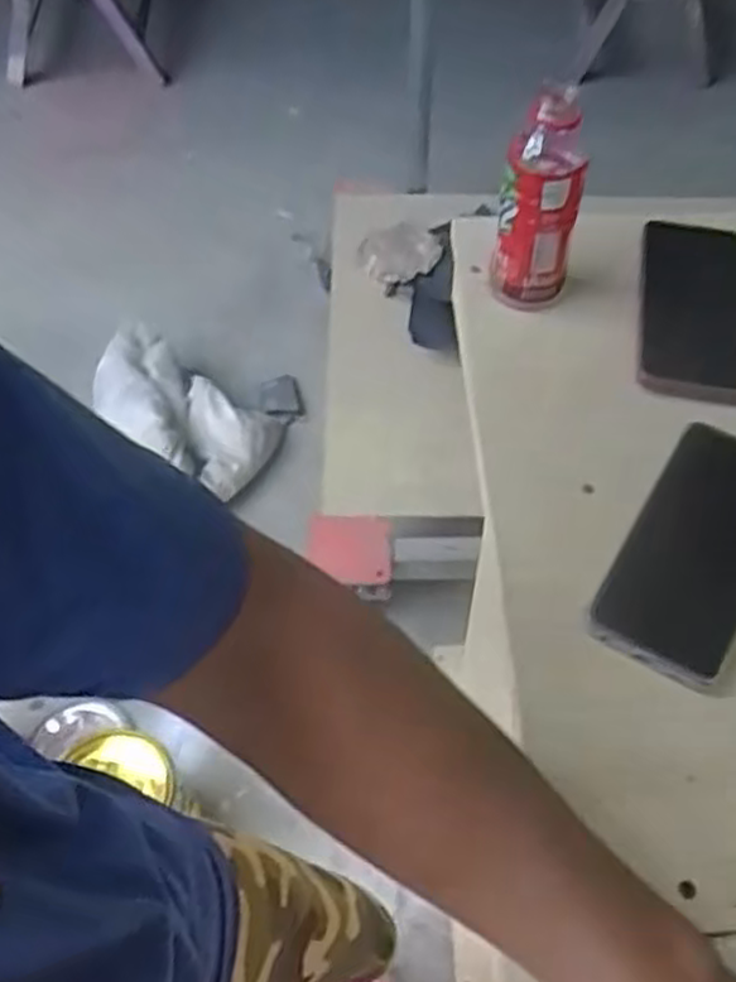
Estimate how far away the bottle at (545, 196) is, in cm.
57.1
